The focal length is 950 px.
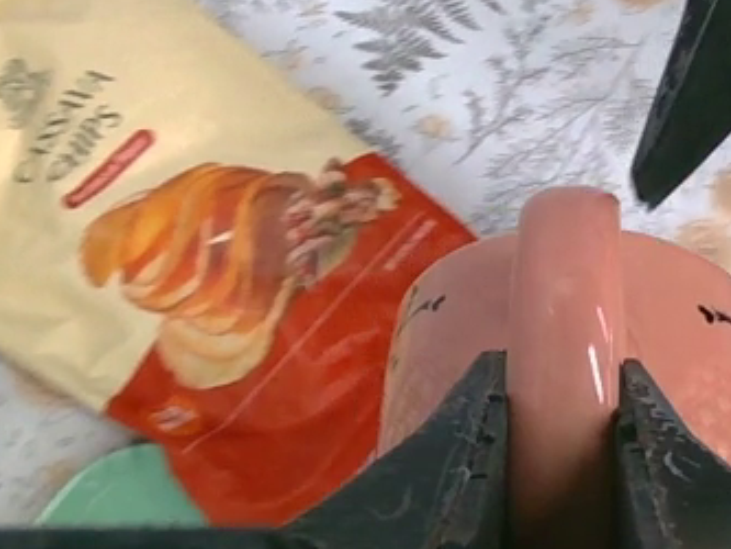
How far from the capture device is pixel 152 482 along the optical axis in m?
0.461

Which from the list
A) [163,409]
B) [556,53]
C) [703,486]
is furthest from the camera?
[556,53]

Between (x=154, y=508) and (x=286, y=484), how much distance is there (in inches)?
2.63

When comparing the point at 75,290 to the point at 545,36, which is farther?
the point at 545,36

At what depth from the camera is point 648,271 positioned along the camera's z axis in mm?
159

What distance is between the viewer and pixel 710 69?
19.8 centimetres

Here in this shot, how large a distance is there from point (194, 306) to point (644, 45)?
0.279 metres

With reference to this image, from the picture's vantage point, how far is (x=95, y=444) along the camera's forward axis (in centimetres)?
47.1

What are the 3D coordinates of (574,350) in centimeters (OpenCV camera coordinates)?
(2.6, 1.0, 11.6)

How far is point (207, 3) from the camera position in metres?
0.516

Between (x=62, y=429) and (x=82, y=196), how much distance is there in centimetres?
10.7

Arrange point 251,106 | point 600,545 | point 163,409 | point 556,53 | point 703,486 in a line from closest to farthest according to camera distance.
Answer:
1. point 703,486
2. point 600,545
3. point 163,409
4. point 251,106
5. point 556,53

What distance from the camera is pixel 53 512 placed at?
0.447 m

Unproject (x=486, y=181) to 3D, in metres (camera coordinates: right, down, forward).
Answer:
(0.064, -0.049, 0.497)

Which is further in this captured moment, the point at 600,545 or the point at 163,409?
the point at 163,409

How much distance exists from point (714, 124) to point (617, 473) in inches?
5.42

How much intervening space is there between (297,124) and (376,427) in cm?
15.2

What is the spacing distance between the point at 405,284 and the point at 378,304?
0.64 inches

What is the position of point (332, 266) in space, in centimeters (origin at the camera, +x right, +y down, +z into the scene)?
(-1.3, -0.4, 46.5)

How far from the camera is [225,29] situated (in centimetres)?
48.8

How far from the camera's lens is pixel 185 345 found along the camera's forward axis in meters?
0.446

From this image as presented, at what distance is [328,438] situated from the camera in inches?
17.59

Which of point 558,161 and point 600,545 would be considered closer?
point 600,545
